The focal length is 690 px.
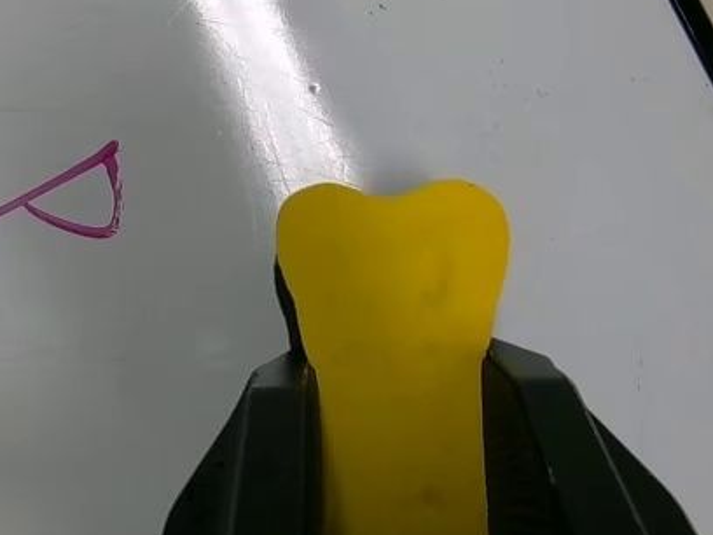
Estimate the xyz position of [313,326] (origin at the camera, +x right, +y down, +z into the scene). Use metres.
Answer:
(-0.006, 0.008, 0.089)

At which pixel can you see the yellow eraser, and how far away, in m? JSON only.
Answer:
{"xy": [397, 345], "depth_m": 0.089}

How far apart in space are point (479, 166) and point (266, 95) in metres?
0.037

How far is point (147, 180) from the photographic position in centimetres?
11.0

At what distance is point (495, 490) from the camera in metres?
0.082

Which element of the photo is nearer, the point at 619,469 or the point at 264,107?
the point at 619,469

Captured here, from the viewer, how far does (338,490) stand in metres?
0.085

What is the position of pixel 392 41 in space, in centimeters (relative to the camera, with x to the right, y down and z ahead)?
(0.6, -3.7, 11.7)

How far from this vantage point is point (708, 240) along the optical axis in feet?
0.382

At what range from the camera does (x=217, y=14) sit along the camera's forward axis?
0.377 feet

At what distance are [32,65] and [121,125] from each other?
0.018 meters

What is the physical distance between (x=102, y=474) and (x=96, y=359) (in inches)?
0.70

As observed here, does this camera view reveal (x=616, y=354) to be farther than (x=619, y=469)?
Yes

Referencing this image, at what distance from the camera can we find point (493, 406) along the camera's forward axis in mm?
84

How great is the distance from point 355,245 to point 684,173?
6.2 cm

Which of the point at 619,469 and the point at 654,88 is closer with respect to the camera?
the point at 619,469

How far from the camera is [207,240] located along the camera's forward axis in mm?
110

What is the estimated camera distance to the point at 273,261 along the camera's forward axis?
0.110m
